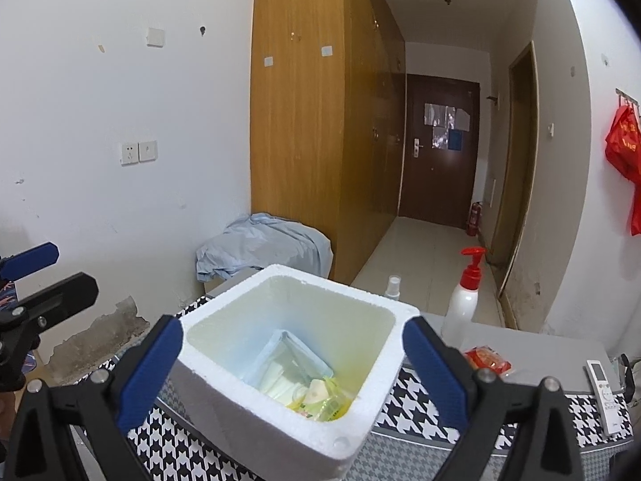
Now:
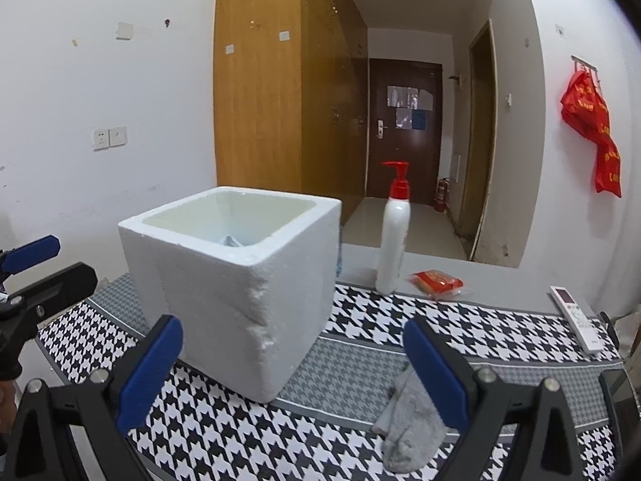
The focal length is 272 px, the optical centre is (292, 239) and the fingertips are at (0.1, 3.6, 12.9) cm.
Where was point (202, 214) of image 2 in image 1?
[252, 303]
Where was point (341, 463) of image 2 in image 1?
out of view
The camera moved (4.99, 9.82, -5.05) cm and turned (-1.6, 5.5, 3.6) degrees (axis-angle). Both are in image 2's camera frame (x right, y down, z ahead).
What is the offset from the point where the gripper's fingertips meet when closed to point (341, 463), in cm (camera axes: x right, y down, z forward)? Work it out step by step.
In image 1: out of view, so can't triangulate
Estimated depth ≈ 17.0 cm
Right of the camera ≈ 4.2 cm
Down from the camera ≈ 18.9 cm
Offset = (right, down, depth) - fingertips = (4.2, 18.9, 17.0) - (0.1, 3.6, 12.9) = (4.1, 15.3, 4.1) cm
Between the fingers? no
